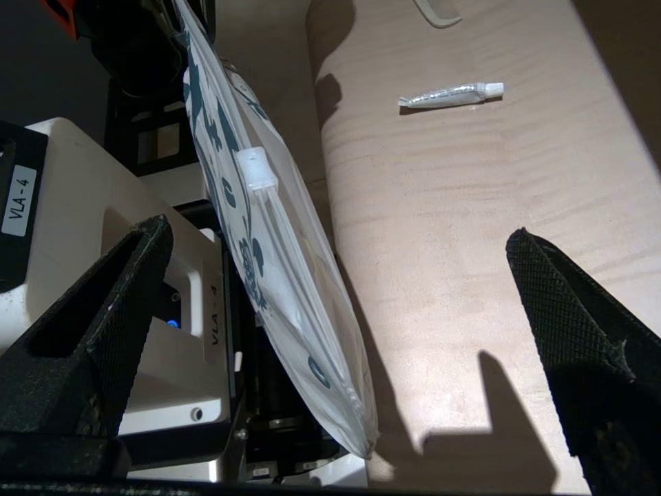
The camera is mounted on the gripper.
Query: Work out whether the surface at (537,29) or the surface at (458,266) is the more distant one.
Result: The surface at (537,29).
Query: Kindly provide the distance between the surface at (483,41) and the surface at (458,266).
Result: 18.5 centimeters.
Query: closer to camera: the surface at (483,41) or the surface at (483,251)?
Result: The surface at (483,251).
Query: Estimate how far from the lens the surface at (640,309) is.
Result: 25.4 centimeters.
